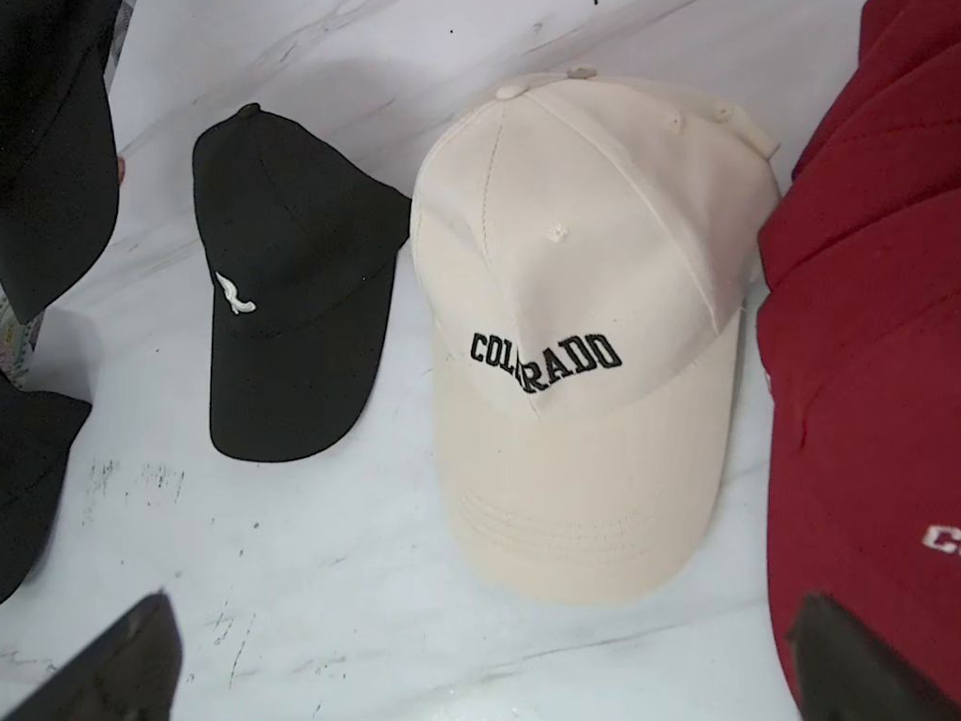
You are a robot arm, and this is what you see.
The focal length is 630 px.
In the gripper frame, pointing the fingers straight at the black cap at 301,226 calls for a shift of 11 cm to the left and 5 cm down.
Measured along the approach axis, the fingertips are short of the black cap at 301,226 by 28 cm.
